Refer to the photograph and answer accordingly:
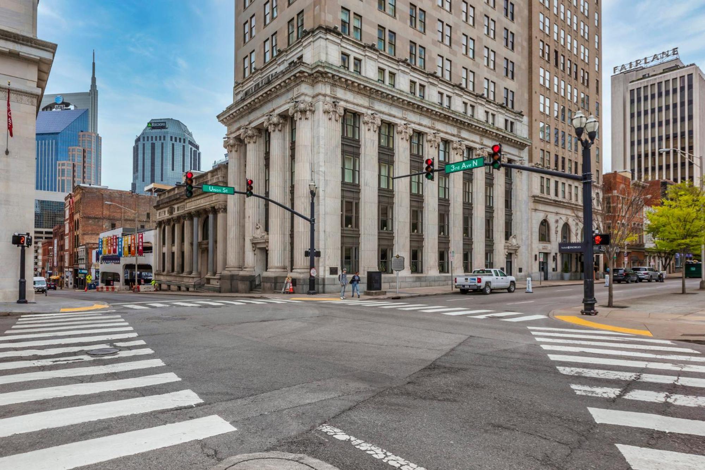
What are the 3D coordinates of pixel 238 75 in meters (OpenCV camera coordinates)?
(-12.50, -17.41, 47.81)

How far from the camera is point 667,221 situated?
105 ft

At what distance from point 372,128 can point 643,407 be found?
3376 cm

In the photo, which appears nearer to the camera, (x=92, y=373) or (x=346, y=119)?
(x=92, y=373)

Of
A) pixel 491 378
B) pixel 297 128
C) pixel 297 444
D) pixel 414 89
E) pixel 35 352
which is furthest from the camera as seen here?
pixel 414 89

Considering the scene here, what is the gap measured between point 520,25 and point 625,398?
59.2m

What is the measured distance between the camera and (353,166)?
37.5 meters

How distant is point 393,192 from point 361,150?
5154 mm

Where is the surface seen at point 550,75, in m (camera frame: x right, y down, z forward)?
(27.05, -21.73, 59.78)

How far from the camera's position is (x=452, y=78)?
46.2m

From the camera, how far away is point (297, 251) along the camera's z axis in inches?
1382

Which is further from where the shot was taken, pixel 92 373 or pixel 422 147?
pixel 422 147

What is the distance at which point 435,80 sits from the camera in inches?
1708

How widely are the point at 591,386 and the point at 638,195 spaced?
23393 millimetres

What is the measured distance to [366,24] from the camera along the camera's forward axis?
125 feet

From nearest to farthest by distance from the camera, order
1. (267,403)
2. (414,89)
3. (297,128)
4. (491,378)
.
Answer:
(267,403) → (491,378) → (297,128) → (414,89)

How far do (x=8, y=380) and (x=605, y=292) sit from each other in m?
35.4

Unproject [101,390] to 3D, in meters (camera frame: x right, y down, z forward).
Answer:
(-4.00, 2.48, 6.97)

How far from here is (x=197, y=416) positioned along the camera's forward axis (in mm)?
5730

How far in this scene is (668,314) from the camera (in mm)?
17859

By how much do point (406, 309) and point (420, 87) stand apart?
28.1 m

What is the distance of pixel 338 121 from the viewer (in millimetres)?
35719

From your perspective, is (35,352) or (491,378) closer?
(491,378)
